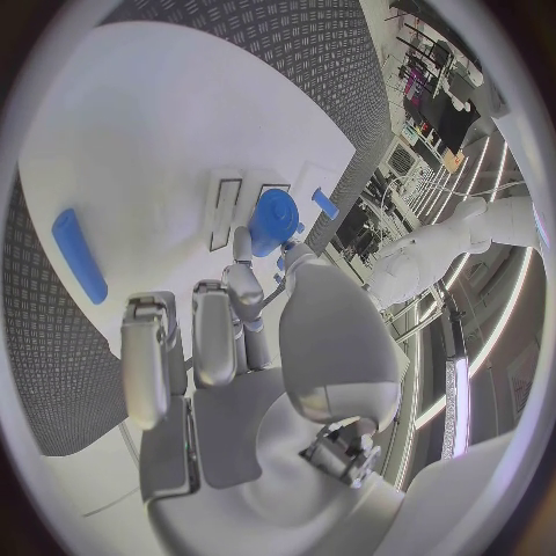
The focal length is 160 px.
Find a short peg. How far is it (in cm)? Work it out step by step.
Pixel: (324, 205)
Endpoints: (314, 191), (336, 216)
Size in the image = √((336 - 314)² + (216 - 191)²) = 33 px
True size ≈ 4.6 cm
Distance = focal length × true size / size in the image = 160 × 4.6 / 33 = 22.3 cm
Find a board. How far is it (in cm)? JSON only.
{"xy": [227, 213], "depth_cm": 11.6}
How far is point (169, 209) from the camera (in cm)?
8.6
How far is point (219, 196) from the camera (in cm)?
9.9
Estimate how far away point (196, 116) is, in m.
0.06
